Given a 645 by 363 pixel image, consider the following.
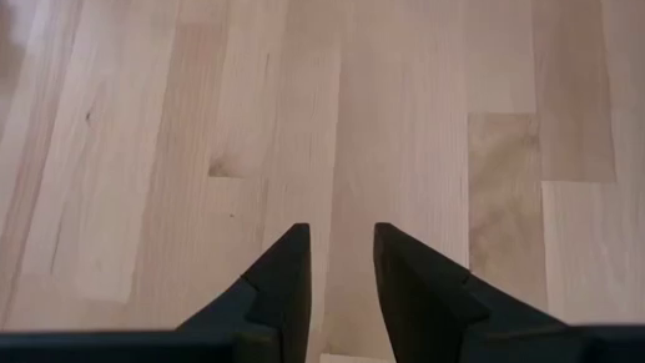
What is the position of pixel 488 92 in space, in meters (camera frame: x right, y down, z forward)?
(0.119, -0.064, 0.293)

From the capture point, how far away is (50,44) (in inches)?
13.87

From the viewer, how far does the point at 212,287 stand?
281 millimetres

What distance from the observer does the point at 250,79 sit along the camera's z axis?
0.32 meters

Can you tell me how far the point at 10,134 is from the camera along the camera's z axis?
1.099 ft

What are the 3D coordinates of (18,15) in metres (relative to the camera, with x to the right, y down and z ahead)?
(-0.286, -0.156, 0.365)

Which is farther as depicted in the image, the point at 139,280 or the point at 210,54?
the point at 210,54

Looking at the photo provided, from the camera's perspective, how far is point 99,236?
0.30m

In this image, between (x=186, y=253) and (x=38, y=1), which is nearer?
(x=186, y=253)

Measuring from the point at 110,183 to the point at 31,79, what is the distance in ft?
0.44

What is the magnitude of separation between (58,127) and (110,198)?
0.281 feet

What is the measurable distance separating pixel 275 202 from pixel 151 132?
4.69 inches

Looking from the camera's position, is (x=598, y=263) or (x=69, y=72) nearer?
(x=598, y=263)

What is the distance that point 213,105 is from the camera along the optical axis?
0.32 metres

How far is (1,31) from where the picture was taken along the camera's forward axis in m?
0.36

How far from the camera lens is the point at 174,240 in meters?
0.29

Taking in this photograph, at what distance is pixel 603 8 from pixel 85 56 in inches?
16.40

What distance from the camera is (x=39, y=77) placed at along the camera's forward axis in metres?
0.34

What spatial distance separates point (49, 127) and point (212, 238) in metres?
0.18

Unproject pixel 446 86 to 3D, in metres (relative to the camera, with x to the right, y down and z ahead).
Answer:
(0.090, -0.069, 0.298)

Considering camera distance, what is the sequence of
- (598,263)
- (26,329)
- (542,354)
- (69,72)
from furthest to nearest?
1. (69,72)
2. (26,329)
3. (598,263)
4. (542,354)

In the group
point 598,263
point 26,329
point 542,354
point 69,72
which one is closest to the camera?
point 542,354

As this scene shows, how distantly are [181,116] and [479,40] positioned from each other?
0.778ft
